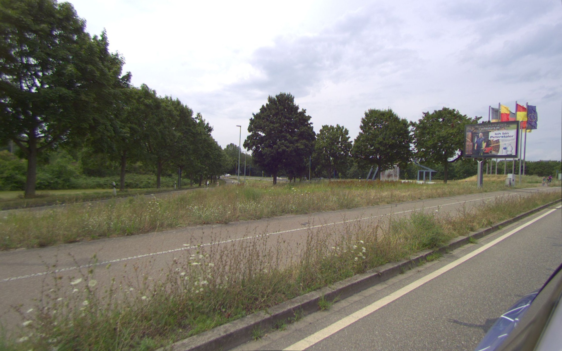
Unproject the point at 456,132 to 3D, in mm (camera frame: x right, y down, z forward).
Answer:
(28112, -5995, 45513)

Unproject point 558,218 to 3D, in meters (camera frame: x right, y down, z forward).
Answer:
(9.84, 1.55, 10.15)

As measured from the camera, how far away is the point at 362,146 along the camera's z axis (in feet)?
171

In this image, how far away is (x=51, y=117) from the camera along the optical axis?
1595 centimetres

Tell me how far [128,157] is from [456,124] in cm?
4856

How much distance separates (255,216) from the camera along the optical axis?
26.2 ft

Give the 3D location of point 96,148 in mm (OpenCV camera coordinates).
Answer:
(-13233, -1665, 21269)

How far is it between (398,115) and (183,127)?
3750cm

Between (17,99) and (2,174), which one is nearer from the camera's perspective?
(17,99)

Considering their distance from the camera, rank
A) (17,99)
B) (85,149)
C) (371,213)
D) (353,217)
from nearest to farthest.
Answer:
(353,217) < (371,213) < (17,99) < (85,149)

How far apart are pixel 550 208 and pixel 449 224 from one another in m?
10.2

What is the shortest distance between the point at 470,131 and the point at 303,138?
82.1 feet

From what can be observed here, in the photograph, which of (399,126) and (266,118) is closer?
(266,118)

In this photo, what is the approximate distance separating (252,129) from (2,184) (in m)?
37.6

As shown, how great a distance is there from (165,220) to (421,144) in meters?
52.5

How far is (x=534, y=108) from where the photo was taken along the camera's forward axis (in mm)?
74798

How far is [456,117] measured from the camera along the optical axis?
47.6m

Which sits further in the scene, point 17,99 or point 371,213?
point 17,99

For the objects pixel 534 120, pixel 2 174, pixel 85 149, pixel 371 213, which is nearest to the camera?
pixel 371 213

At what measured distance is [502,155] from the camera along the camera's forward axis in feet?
76.1

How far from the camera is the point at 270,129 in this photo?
145 feet

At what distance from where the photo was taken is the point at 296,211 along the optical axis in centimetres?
908

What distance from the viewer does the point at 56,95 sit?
15302 mm
